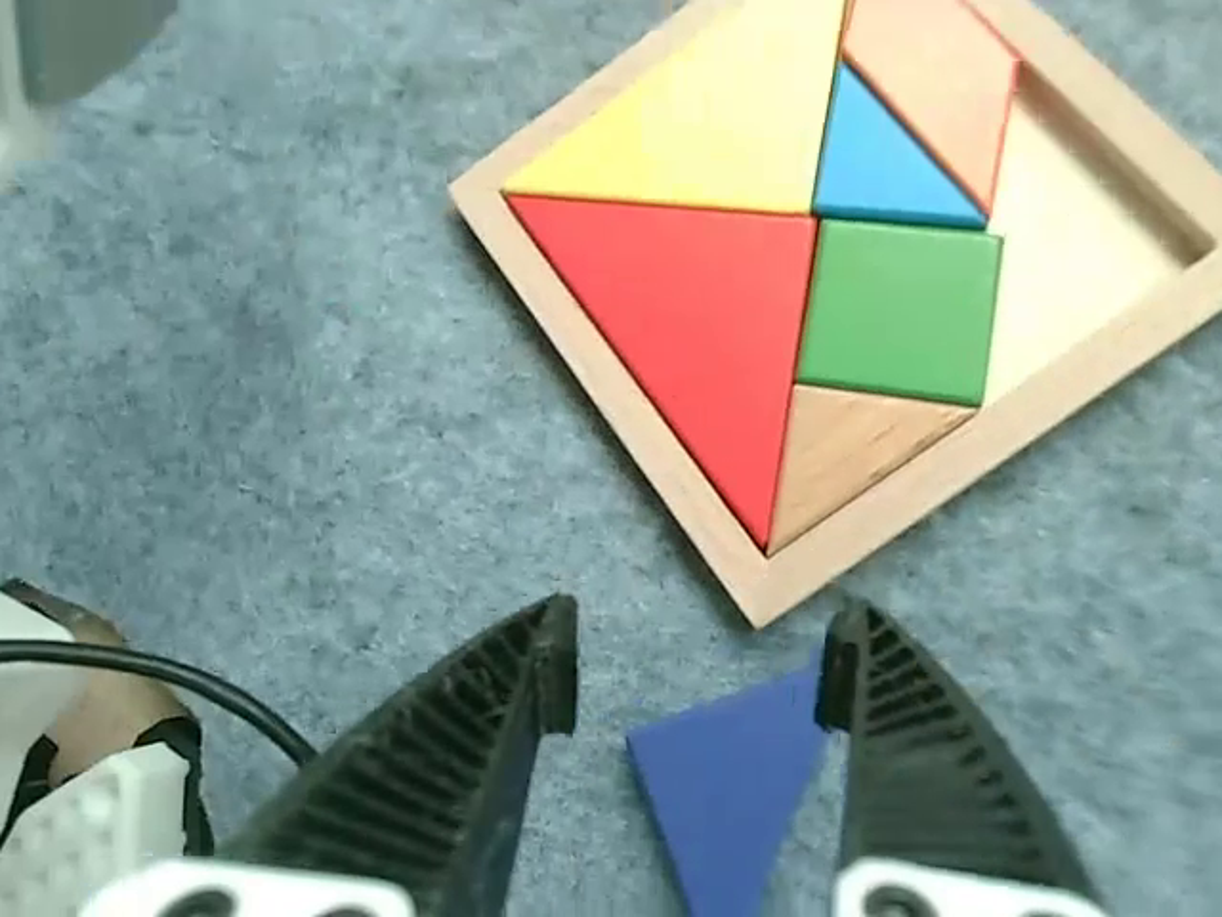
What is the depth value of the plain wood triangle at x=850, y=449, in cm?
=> approx. 16.4 centimetres
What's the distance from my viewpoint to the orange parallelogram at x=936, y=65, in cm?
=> approx. 17.5 centimetres
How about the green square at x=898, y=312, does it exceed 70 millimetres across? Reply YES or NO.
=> NO
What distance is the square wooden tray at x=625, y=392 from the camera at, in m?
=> approx. 0.177 metres
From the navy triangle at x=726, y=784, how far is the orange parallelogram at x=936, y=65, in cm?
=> approx. 14.7 centimetres
